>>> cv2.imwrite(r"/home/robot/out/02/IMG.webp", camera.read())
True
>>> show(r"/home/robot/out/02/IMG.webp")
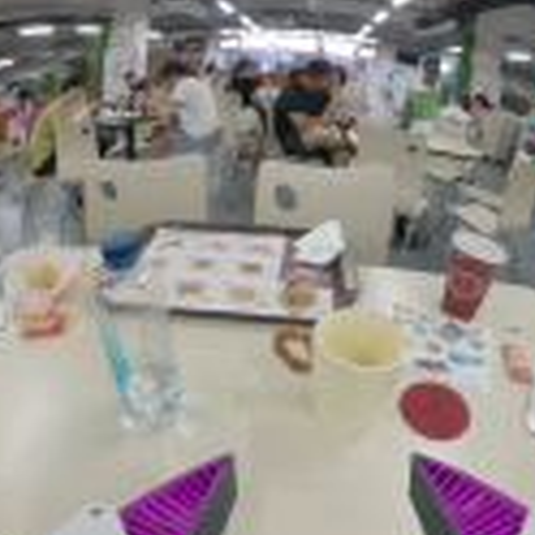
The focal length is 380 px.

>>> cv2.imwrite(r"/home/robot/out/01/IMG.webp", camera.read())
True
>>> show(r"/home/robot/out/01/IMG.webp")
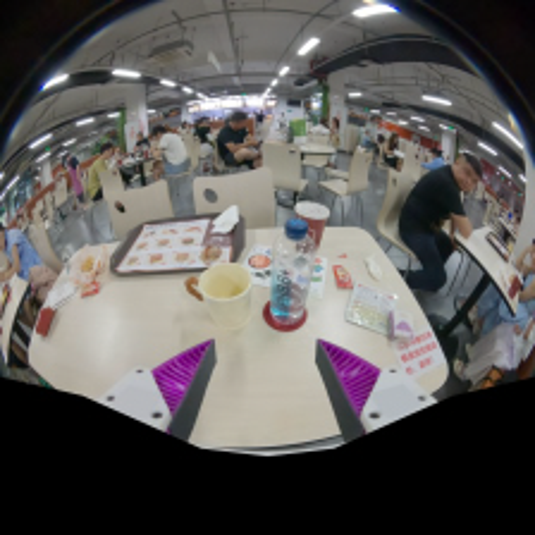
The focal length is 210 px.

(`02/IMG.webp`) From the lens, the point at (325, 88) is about 248.6 cm away.
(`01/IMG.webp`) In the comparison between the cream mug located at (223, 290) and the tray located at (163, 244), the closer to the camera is the cream mug.
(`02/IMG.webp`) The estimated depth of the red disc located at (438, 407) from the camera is 38.9 cm.
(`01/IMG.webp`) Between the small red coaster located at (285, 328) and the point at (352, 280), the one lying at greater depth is the point at (352, 280).
